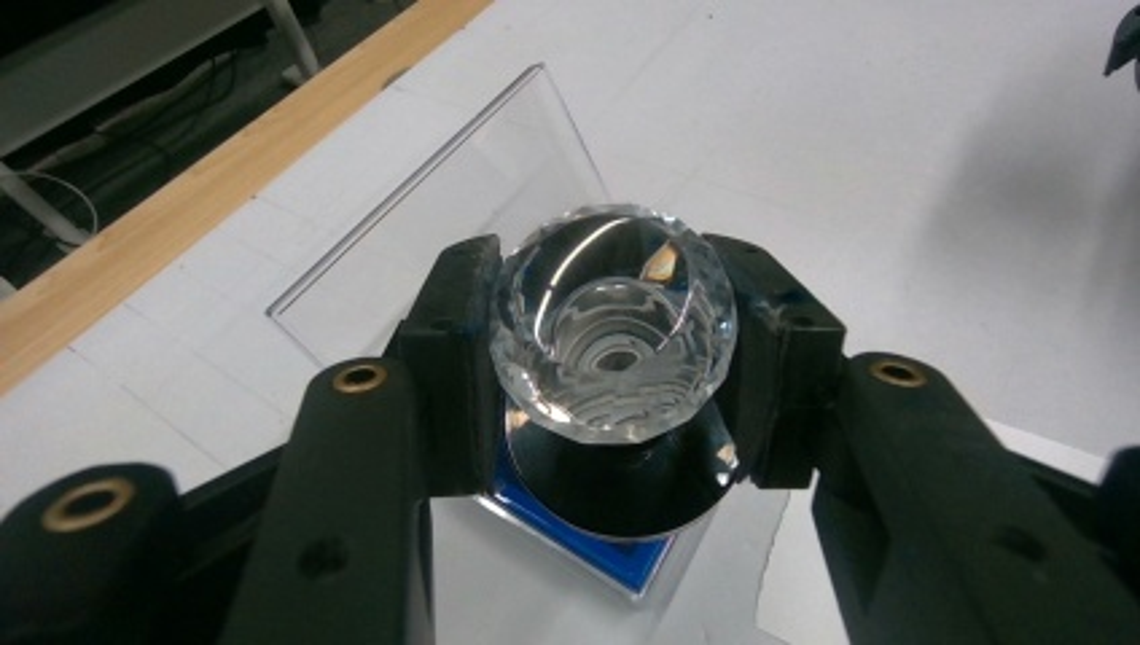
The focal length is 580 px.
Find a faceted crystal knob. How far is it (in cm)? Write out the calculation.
Position in the image: (611, 307)
Edge pixels: (614, 205), (614, 442)
Span in pixels = 442 − 205 = 237 px
Real span ≈ 4.1 cm
Distance from the camera = focal length × real span ÷ span in pixels = 580 × 4.1 ÷ 237 = 10.0 cm
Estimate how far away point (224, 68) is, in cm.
178.2
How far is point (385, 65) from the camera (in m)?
0.441
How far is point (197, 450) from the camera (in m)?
0.248
